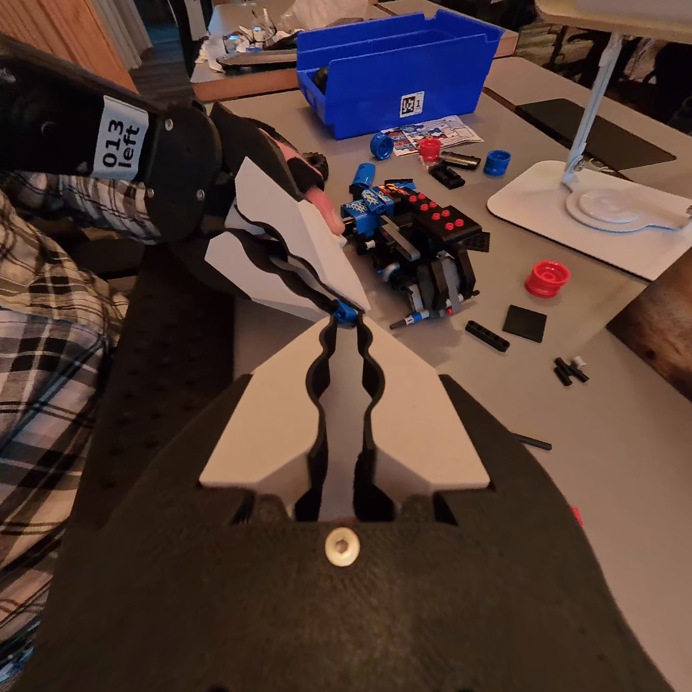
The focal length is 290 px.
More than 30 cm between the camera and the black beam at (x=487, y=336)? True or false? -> False
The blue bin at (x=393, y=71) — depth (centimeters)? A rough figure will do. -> It's 44 cm away.
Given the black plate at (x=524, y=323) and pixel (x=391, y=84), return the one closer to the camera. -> The nearer one is the black plate at (x=524, y=323).
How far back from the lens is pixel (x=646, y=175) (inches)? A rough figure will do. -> 15 in, roughly.
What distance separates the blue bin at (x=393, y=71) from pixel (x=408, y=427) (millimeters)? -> Around 569 mm, point to point.
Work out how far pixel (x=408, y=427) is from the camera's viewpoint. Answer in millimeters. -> Looks like 76 mm.
